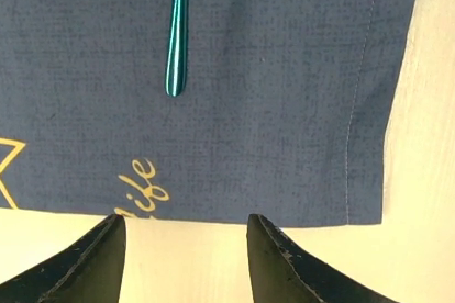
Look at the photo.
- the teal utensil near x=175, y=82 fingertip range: 4.3 inches
